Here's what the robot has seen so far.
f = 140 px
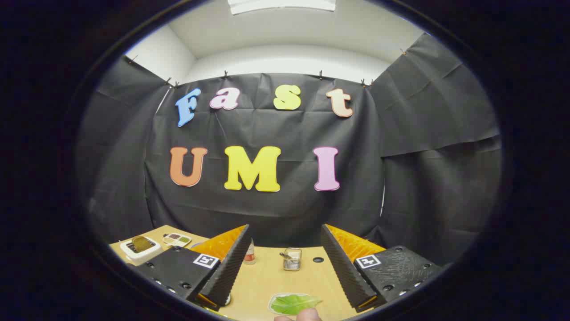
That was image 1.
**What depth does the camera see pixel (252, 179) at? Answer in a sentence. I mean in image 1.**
The depth is 87.5 centimetres.

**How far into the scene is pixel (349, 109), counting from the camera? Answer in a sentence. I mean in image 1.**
I'd say 94.2 centimetres.

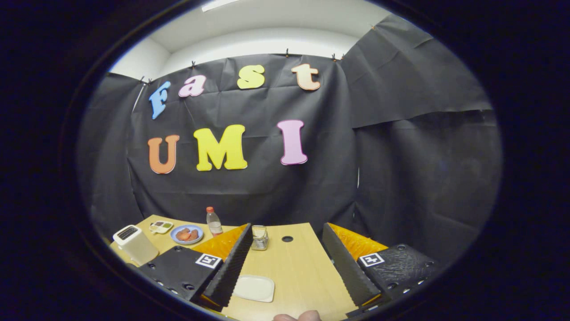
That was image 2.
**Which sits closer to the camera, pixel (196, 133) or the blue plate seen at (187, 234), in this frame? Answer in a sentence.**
That's the blue plate seen at (187, 234).

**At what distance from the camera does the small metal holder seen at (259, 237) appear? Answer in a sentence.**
I'd estimate 53.4 centimetres.

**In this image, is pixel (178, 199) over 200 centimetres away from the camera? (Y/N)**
N.

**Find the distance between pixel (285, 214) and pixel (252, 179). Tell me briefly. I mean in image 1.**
Estimated: 32.7 centimetres.

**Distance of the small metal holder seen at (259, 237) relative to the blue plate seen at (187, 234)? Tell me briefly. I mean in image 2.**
Around 42.3 centimetres.

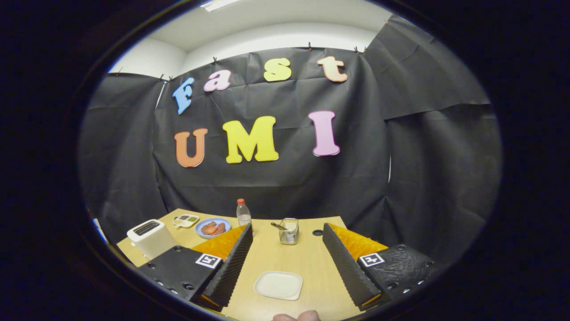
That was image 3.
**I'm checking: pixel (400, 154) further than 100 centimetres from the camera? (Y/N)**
N.

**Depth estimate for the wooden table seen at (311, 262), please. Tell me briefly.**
Roughly 38.9 centimetres.

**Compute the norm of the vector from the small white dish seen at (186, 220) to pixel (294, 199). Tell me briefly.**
Just about 73.8 centimetres.

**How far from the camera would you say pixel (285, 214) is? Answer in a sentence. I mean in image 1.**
Pixel (285, 214) sits about 84.7 centimetres away.

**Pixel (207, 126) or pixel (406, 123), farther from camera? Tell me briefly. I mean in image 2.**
Looks like pixel (207, 126).

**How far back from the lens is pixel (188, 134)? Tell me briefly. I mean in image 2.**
Around 79.4 centimetres.

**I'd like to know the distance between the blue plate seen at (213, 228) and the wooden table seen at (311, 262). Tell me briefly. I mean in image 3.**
Looks like 52.5 centimetres.

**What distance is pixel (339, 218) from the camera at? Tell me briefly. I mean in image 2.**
Looks like 91.8 centimetres.

